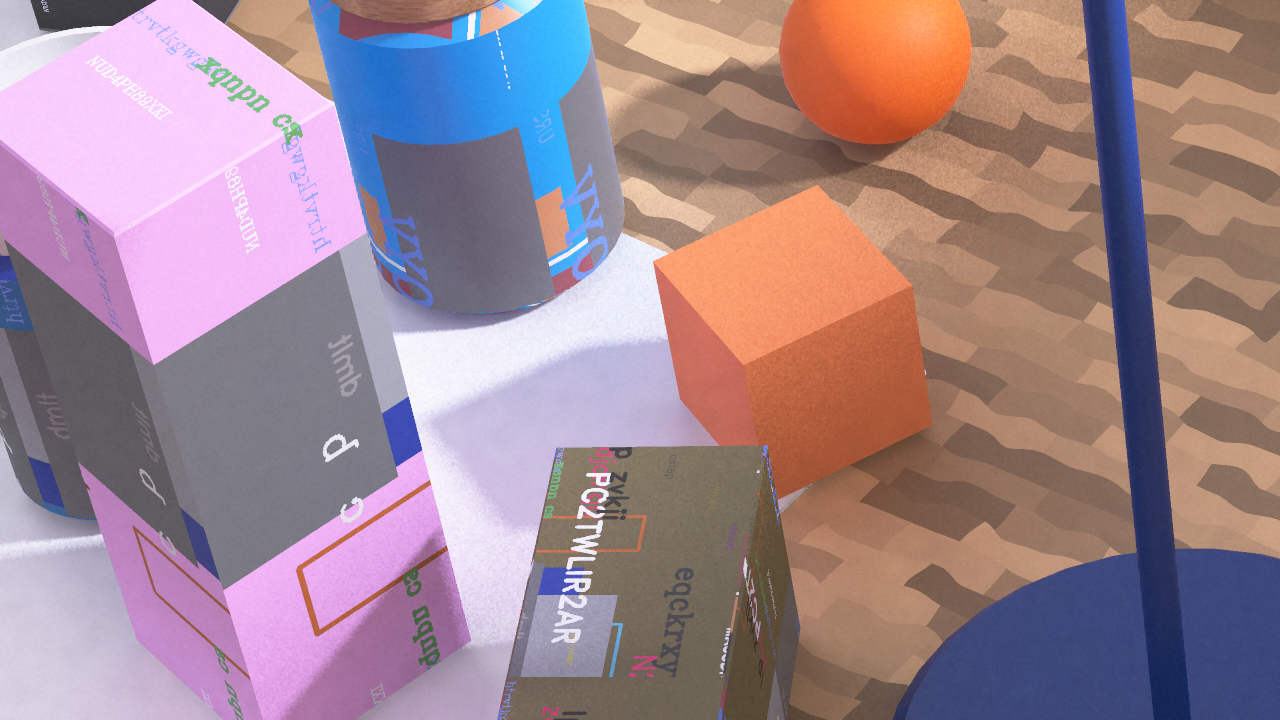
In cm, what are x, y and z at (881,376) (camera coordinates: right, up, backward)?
(6.9, -0.5, -123.0)

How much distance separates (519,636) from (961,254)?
10.13 inches

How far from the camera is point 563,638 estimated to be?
110.8cm

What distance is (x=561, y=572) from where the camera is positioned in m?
1.126

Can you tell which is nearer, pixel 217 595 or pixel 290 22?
pixel 217 595

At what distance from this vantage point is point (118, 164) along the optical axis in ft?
3.533

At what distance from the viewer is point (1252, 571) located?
1167 millimetres

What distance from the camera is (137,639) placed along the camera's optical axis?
123.4 centimetres

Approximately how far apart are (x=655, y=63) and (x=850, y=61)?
0.104 meters

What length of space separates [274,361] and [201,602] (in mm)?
86

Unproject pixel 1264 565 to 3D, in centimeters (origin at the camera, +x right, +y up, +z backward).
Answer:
(17.0, -5.6, -116.8)

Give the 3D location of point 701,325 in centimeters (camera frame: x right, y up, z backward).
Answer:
(1.8, 1.0, -122.3)

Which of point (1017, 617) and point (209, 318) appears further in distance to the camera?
point (1017, 617)

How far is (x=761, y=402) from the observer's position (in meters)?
1.213

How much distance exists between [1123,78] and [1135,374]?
8.4cm

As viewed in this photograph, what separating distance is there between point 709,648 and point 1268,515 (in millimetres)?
195

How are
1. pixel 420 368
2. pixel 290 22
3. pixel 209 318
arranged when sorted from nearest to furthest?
pixel 209 318 < pixel 420 368 < pixel 290 22

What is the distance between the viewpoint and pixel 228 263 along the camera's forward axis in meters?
1.086

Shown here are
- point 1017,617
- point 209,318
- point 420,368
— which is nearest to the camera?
point 209,318

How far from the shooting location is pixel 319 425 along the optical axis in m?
1.134

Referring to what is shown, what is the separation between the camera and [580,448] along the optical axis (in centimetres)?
116.0

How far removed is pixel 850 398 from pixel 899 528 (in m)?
0.040

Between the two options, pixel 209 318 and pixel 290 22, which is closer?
pixel 209 318
